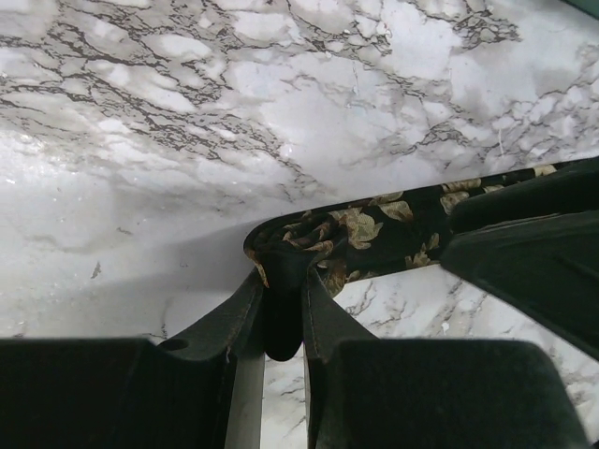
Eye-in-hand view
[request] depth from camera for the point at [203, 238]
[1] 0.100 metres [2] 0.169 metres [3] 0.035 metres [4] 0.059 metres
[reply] [2]
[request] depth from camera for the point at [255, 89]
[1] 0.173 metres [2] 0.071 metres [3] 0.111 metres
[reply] [1]
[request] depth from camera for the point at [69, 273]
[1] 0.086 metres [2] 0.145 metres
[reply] [2]
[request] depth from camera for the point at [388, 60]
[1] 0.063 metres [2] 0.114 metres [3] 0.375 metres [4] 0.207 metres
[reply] [4]
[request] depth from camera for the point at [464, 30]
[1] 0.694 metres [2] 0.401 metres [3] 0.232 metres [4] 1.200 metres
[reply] [3]
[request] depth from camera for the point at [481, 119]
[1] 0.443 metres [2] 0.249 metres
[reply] [2]
